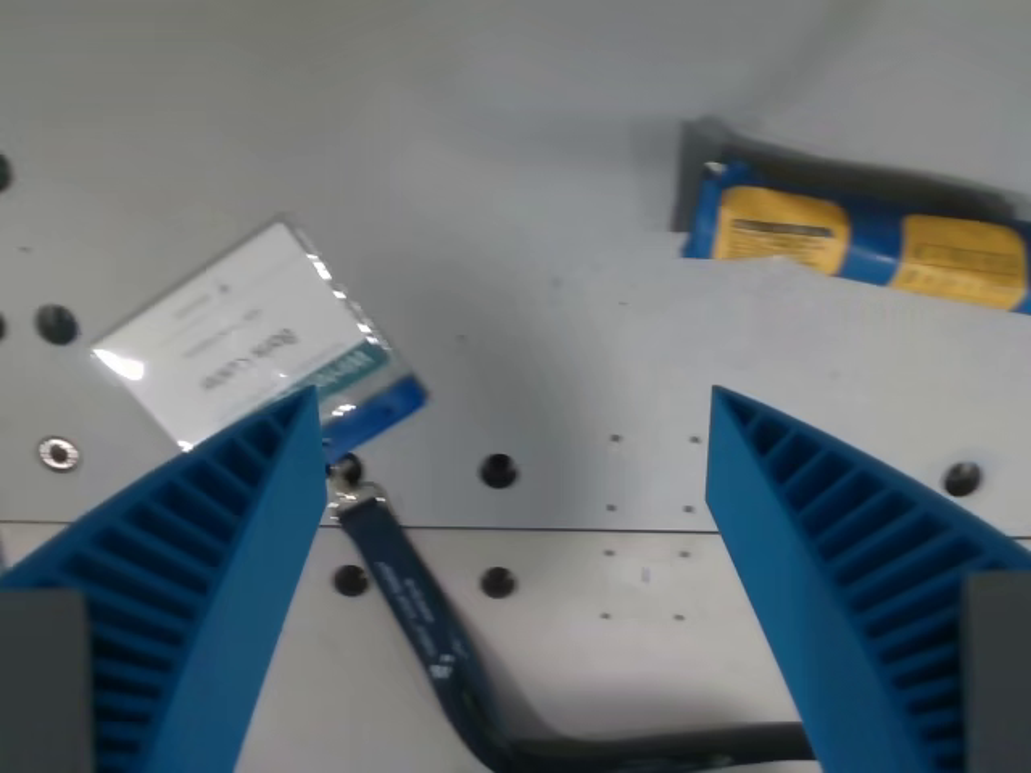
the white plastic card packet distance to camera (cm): 41.8
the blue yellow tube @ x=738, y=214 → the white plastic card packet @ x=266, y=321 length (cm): 20.1
